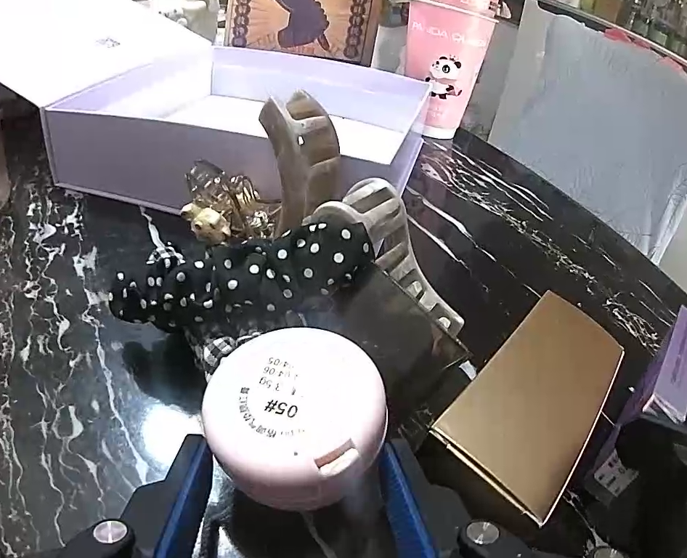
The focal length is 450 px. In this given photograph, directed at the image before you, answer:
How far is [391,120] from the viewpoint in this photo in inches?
15.61

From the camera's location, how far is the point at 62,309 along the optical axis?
0.576 feet

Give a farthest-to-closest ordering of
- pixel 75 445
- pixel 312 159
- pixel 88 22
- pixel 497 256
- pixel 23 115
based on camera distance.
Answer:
pixel 23 115
pixel 88 22
pixel 497 256
pixel 312 159
pixel 75 445

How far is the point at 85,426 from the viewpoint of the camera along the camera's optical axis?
135 millimetres

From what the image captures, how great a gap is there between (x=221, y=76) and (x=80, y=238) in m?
0.268

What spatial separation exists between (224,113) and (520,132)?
28.18 inches

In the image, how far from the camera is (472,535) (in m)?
0.073

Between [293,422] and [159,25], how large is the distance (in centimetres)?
42.2

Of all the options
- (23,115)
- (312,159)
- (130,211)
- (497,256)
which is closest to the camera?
(312,159)

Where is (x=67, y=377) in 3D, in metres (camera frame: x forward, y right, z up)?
(0.149, -0.109, -0.037)

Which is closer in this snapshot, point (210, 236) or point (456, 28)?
point (210, 236)

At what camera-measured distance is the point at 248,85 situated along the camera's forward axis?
1.351 feet

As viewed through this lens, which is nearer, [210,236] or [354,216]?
[354,216]

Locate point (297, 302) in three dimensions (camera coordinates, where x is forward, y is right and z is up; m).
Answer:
(0.143, -0.015, -0.008)

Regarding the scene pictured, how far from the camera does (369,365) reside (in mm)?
120

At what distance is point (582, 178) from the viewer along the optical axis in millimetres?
797

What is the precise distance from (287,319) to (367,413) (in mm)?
47

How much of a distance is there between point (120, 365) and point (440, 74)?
36.0 cm

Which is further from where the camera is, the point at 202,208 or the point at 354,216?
the point at 202,208

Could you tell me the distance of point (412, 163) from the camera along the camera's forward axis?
32.9cm

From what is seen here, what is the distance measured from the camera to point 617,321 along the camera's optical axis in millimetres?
244

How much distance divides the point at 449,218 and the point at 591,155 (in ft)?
2.268

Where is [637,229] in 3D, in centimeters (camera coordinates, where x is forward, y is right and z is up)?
(73.1, 57.6, 11.3)
